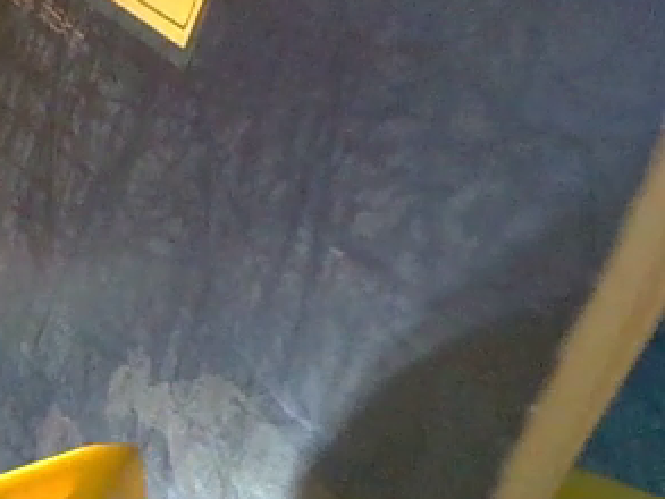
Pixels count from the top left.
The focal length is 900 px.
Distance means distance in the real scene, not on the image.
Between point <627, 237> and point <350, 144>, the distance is 3.4cm.
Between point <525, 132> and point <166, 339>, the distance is 6.0cm.
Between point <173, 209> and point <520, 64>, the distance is 5.7cm.
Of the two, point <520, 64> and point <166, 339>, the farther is point <166, 339>.
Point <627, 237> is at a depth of 7.7cm.
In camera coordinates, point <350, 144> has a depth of 10.0cm.
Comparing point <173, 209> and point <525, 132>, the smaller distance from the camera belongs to point <525, 132>.
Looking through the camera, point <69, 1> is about 14.8cm away.
